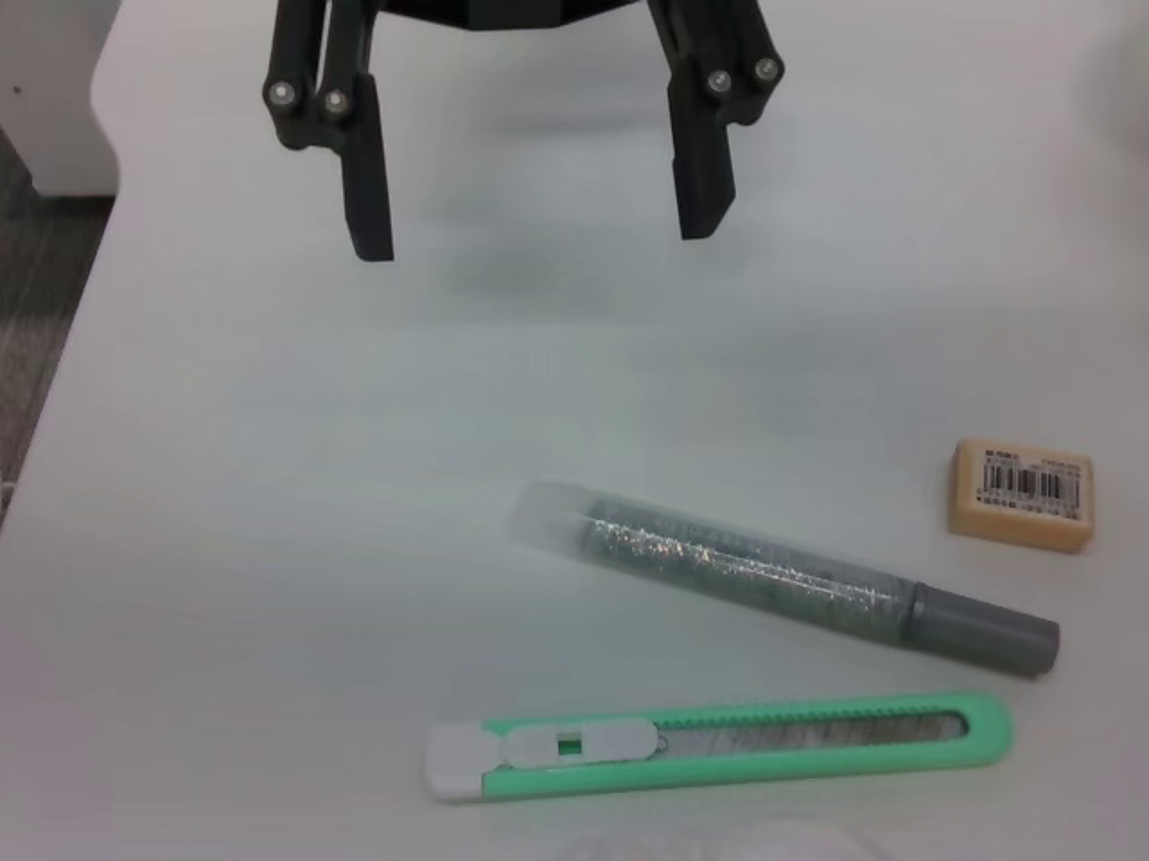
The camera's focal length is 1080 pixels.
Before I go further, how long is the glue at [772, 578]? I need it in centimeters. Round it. 13 cm
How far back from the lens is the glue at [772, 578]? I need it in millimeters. 259 mm
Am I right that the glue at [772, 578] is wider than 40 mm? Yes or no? No
